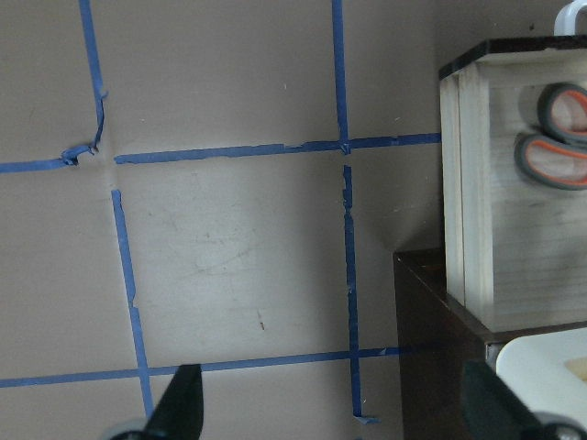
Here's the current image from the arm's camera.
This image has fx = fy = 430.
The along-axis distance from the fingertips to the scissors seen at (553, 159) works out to 190mm.
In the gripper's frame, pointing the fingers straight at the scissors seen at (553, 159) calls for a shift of 191mm right and 86mm up.
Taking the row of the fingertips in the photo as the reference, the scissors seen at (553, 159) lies above it.
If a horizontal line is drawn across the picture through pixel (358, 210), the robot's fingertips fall below it.
